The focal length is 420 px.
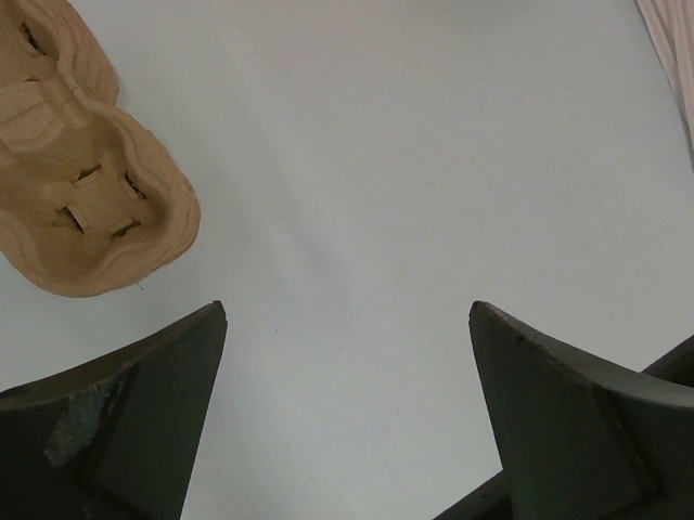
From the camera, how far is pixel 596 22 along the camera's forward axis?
405 mm

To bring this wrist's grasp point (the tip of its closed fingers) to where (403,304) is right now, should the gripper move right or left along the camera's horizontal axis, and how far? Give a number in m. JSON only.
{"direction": "right", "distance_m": 0.048}

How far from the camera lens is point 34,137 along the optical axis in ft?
0.785

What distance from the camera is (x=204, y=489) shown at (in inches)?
13.51

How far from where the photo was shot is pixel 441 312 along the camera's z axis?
14.80 inches

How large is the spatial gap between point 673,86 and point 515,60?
166 mm

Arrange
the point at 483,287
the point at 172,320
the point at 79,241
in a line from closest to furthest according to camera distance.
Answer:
the point at 79,241 → the point at 172,320 → the point at 483,287

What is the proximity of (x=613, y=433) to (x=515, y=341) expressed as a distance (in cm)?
4.1

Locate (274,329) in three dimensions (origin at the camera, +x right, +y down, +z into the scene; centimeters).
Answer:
(-6.4, 5.6, 35.5)

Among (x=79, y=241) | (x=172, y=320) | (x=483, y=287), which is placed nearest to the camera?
(x=79, y=241)

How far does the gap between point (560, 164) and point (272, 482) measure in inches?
15.10

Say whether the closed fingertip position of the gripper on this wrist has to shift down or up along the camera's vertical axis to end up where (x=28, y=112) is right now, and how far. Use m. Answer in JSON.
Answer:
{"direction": "up", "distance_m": 0.103}

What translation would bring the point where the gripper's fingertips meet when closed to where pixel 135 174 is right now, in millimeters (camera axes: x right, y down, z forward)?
(-131, -72, 111)

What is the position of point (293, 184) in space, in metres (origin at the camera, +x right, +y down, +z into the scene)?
(-0.049, -0.067, 0.360)

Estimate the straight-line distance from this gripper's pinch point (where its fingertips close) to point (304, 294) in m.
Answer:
0.213

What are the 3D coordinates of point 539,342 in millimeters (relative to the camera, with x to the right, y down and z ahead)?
(47, 20, 104)

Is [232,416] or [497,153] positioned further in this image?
[497,153]

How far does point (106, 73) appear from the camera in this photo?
284 millimetres

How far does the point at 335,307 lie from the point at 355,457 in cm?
13.0

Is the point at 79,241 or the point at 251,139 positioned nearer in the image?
the point at 79,241

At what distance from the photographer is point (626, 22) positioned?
1.344ft

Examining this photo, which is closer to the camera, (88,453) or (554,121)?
(88,453)

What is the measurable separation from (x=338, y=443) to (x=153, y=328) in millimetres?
181

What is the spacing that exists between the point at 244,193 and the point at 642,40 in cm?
41.2

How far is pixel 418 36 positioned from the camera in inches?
14.94

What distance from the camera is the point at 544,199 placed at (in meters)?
0.393

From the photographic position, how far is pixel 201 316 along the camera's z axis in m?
0.129
